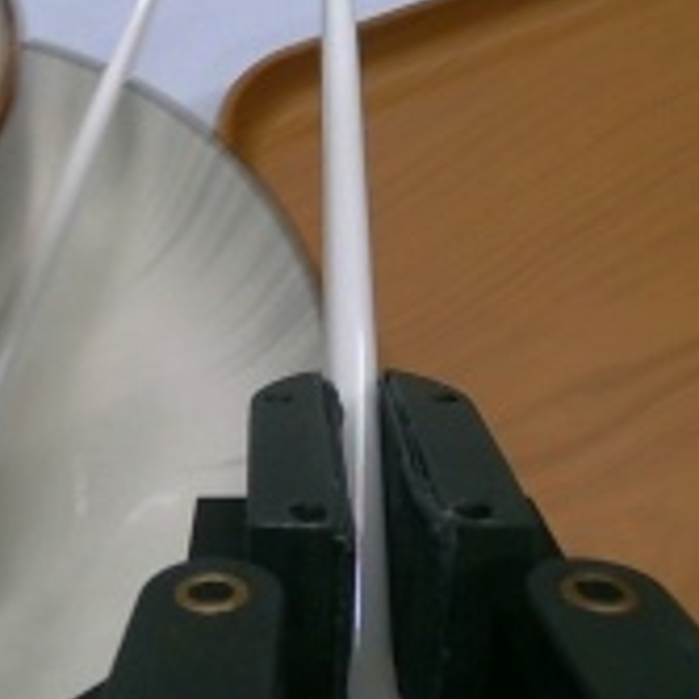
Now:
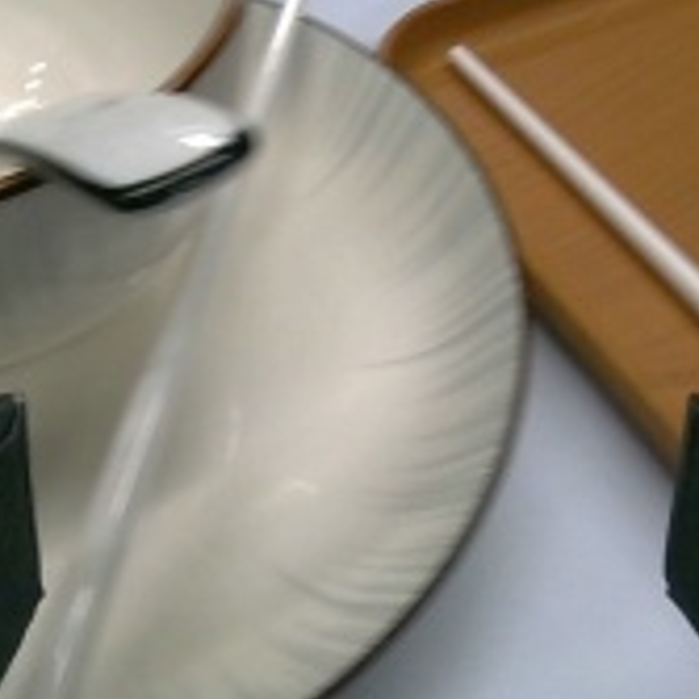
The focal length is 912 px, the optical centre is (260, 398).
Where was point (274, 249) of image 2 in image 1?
[100, 336]
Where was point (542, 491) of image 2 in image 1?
hidden
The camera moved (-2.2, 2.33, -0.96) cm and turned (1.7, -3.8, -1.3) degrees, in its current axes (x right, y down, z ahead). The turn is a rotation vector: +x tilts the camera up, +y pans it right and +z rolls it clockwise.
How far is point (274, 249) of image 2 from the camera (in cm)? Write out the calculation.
In image 1: (100, 336)
Lens distortion: small
With the camera's turn undone = (100, 336) rotated by (-1.7, 3.8, 1.3) degrees = (163, 361)
Parallax in y = 361 − 249 = 112 px
Pixels from centre = 361 − 398 = -37 px
Depth = (focal length × move down − pixels from centre × move ahead) ÷ parallax = (912 × 2.33 − (-37) × (-0.96)) ÷ 112 = (2124.96 − 35.52) ÷ 112 = 2089.44 ÷ 112 = 18.7 cm
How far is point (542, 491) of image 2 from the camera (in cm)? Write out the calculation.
In image 1: hidden, so can't triangulate
Estimated depth ≈ 16.7 cm
